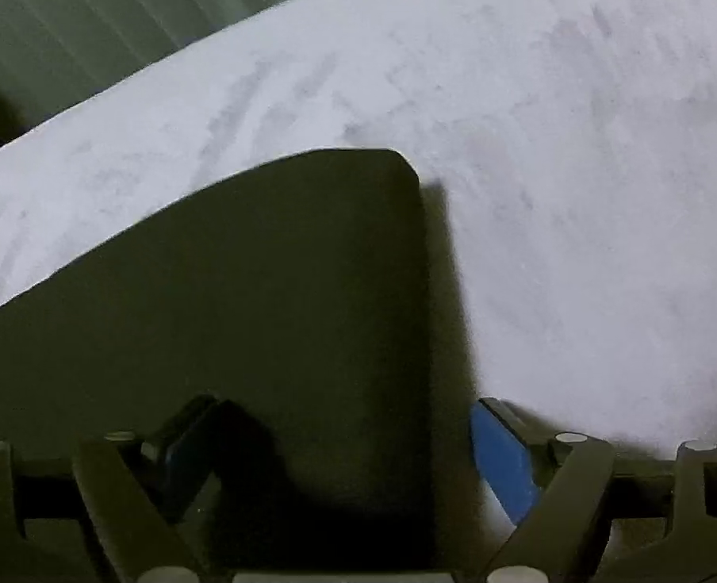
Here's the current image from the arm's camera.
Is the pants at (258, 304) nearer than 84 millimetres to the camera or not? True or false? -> False.
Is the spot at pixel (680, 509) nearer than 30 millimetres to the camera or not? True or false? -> False.
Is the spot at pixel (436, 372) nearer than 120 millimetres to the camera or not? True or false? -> False.
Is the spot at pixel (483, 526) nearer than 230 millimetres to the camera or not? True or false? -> True.
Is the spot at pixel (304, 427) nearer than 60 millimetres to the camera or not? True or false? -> False.
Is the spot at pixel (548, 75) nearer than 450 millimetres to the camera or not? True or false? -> True.
